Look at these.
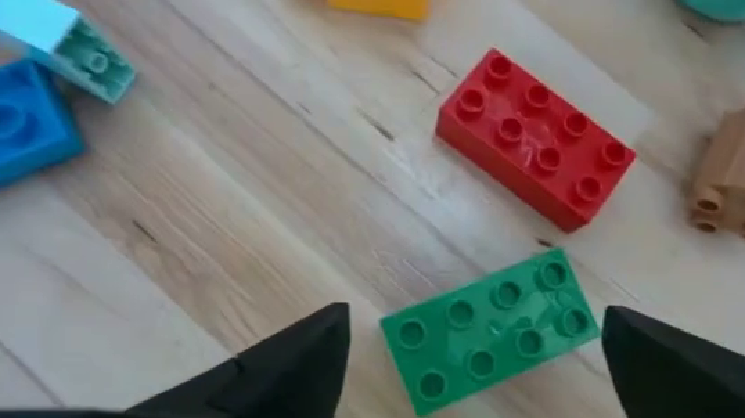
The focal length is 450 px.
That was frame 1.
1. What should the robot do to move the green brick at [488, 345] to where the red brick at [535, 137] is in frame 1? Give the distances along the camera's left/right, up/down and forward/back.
right: 1.8 cm, then up: 6.7 cm, then forward: 1.8 cm
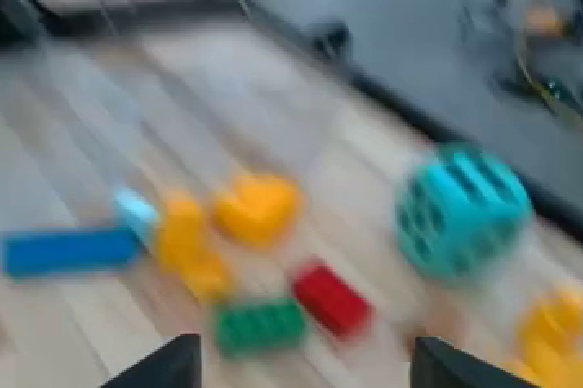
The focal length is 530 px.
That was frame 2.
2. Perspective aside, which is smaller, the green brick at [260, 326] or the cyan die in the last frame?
the green brick
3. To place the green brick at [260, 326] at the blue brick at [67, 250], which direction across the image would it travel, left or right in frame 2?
left
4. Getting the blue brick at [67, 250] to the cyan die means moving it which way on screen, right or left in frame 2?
right
